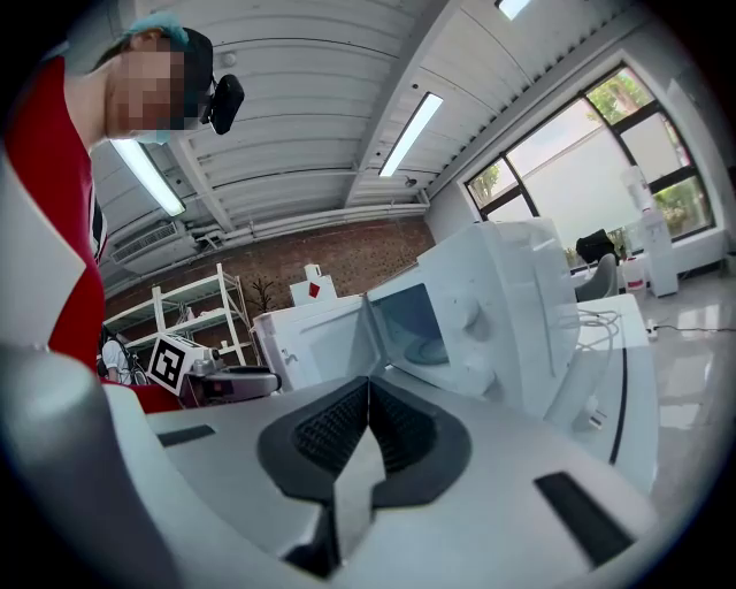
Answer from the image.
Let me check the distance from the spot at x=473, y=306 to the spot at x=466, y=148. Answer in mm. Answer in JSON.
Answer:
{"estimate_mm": 3509}
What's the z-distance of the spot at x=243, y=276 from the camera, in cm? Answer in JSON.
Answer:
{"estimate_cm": 233.6}
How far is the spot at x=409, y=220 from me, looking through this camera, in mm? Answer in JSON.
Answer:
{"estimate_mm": 3511}
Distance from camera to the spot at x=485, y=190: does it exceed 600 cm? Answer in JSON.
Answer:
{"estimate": false}
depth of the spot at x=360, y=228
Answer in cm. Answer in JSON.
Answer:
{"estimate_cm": 310.7}
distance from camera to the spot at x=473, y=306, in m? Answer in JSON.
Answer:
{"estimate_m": 0.145}
